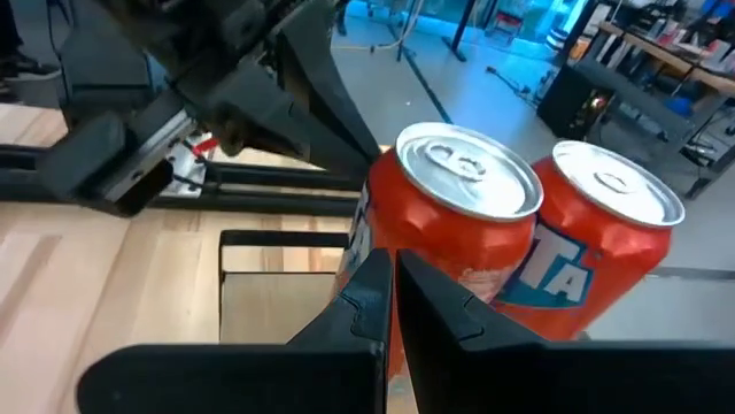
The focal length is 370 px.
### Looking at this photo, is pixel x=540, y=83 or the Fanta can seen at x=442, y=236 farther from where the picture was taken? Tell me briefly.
Pixel x=540, y=83, I'd say.

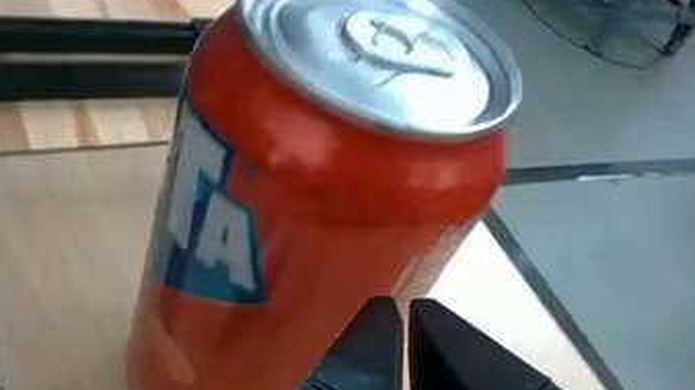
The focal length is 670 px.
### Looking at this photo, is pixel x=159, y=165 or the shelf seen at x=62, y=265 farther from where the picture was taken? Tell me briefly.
Pixel x=159, y=165, I'd say.

